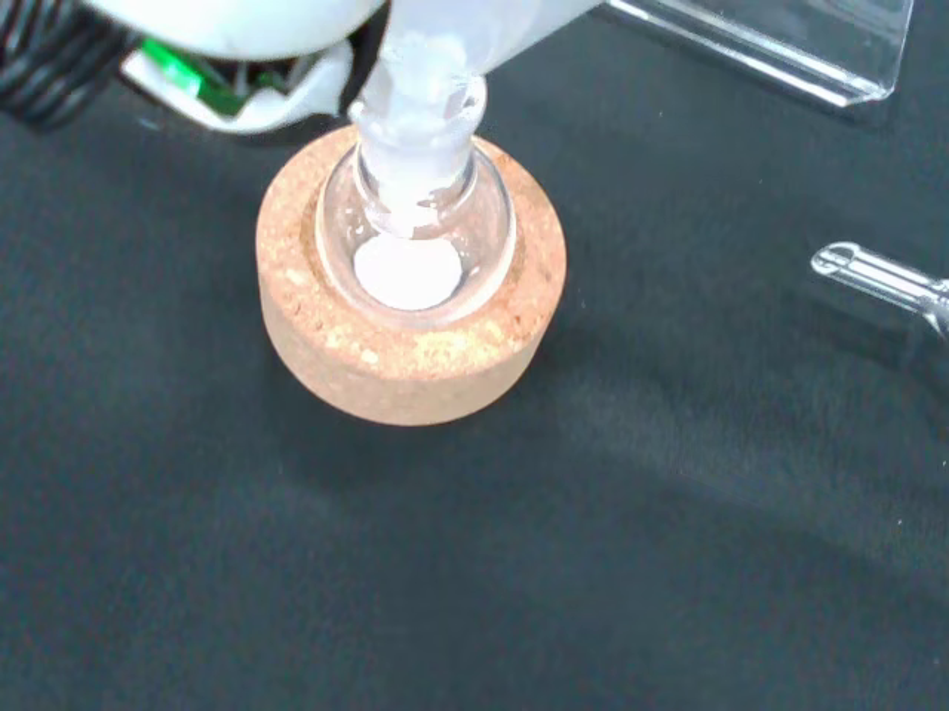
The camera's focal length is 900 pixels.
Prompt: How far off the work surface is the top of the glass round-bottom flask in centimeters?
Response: 6.9 centimeters

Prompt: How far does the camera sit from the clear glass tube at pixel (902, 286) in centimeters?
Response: 27.7 centimeters

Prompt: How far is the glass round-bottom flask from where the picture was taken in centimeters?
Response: 21.8 centimeters

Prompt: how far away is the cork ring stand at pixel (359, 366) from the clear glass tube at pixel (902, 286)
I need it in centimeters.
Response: 17.0 centimeters

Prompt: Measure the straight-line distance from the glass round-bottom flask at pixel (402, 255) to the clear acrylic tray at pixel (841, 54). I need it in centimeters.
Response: 21.0 centimeters

